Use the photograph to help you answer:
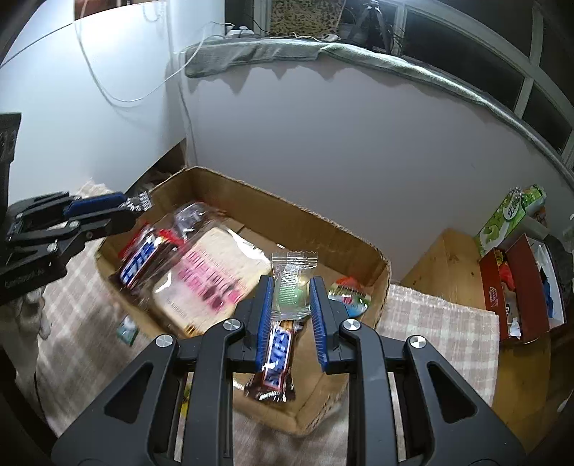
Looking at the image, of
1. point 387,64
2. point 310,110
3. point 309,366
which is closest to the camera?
point 309,366

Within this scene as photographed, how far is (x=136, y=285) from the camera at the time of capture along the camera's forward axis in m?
0.162

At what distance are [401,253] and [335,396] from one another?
2.569 ft

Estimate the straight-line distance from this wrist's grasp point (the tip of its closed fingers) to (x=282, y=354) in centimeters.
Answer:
7.4

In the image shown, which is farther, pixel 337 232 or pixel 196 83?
pixel 196 83

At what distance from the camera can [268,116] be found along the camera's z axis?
0.556 m

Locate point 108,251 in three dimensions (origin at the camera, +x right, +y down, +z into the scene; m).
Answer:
(-0.197, 0.027, 0.182)

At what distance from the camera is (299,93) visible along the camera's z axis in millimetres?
483

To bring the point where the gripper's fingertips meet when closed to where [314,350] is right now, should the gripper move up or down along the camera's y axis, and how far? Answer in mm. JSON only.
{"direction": "down", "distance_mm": 77}

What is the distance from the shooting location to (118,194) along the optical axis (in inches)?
5.59

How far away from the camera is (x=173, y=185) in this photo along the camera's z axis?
244mm

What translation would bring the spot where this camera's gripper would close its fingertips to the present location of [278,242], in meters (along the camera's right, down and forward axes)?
(-0.012, -0.019, 0.124)

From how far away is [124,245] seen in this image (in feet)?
0.666

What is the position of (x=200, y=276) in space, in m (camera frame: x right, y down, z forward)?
(-0.078, 0.045, 0.183)

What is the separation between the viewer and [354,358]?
0.063m

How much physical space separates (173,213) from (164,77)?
0.554m

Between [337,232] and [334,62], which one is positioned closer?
[337,232]

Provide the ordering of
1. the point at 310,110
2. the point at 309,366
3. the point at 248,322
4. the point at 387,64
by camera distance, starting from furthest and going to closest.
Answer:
the point at 310,110 → the point at 387,64 → the point at 309,366 → the point at 248,322

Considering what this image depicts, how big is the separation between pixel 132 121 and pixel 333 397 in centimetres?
69.3

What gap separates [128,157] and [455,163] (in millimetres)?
906

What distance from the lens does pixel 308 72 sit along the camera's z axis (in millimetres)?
437

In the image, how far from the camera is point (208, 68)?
18.74 inches

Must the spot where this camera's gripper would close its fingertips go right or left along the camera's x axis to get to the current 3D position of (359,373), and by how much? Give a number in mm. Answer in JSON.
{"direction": "right", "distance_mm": 20}

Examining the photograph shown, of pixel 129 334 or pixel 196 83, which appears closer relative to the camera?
pixel 129 334

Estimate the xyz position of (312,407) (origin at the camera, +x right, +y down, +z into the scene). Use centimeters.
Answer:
(1.8, 13.8, 12.6)

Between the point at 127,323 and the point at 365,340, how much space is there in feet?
0.797

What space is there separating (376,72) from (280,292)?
507 millimetres
